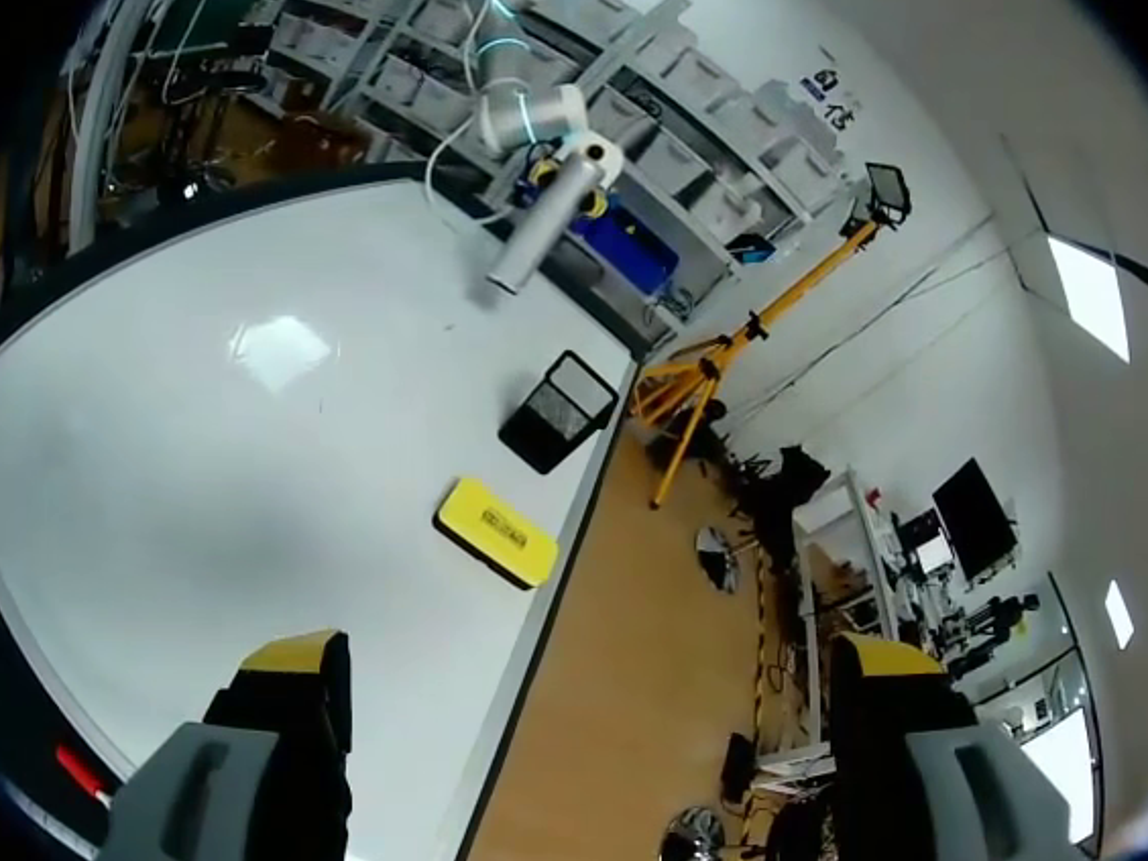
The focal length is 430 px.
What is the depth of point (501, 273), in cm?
47.7
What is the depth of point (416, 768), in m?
0.22
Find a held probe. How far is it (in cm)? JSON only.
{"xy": [526, 233], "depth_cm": 44.3}
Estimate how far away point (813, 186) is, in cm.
144.1
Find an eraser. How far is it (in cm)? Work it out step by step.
Position in the image: (495, 534)
Edge pixels: (446, 496), (550, 575)
Apparent span = sqrt((550 - 446)^2 + (575 - 496)^2) = 131 px
Physical span ≈ 11.2 cm
Depth = focal length * physical span / apparent span = 430 * 11.2 / 131 = 36.8 cm
